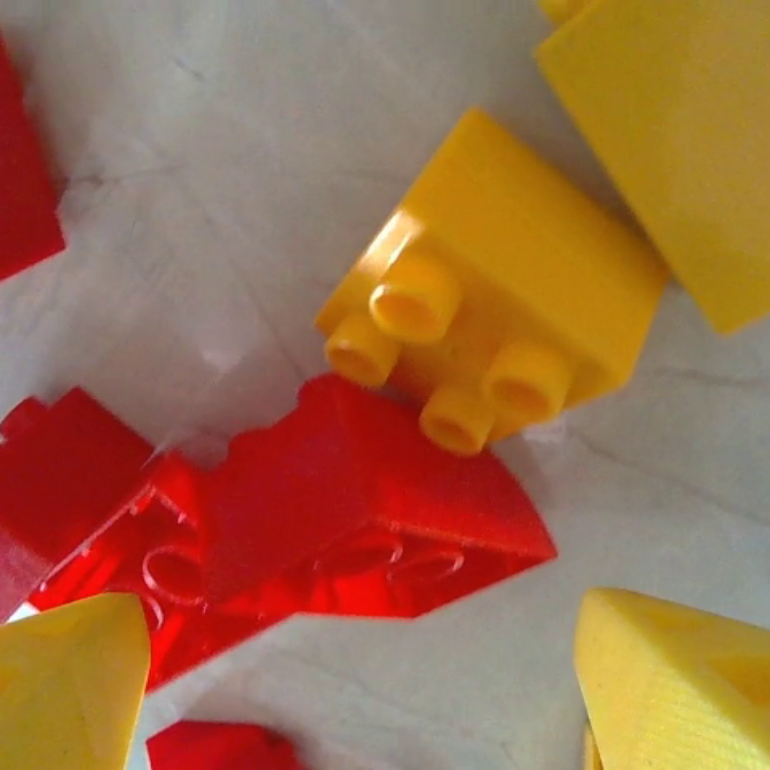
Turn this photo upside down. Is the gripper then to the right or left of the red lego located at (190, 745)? Left.
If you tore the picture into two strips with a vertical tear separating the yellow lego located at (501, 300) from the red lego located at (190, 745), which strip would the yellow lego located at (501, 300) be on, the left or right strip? Right.
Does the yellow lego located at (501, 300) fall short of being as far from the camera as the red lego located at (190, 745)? Yes.
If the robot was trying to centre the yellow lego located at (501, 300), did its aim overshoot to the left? Yes.
